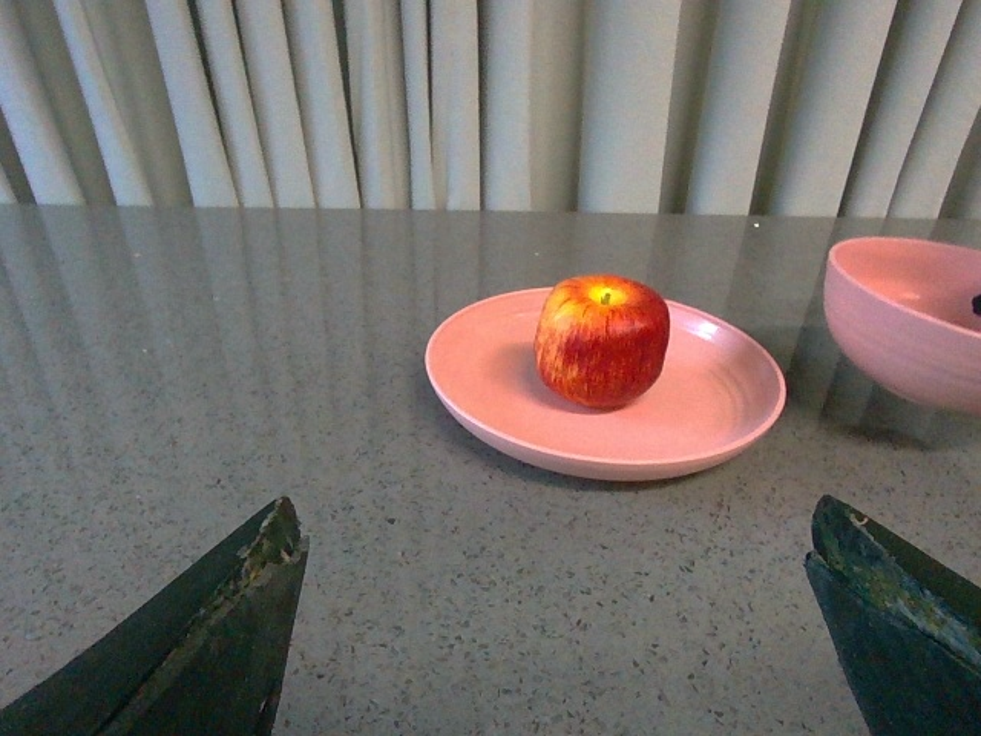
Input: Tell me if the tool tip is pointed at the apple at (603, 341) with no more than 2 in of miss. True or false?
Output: false
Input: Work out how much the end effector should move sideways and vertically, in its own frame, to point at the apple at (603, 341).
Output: right: 4.6 cm and down: 6.5 cm
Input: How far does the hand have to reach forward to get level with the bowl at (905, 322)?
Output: 17.1 cm
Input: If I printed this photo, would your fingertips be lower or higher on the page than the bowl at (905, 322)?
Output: lower
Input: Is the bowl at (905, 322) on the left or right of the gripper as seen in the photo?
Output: right
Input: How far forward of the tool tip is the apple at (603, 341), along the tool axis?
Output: 18.9 cm
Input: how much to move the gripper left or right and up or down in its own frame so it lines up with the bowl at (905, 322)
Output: right: 17.8 cm and down: 4.6 cm
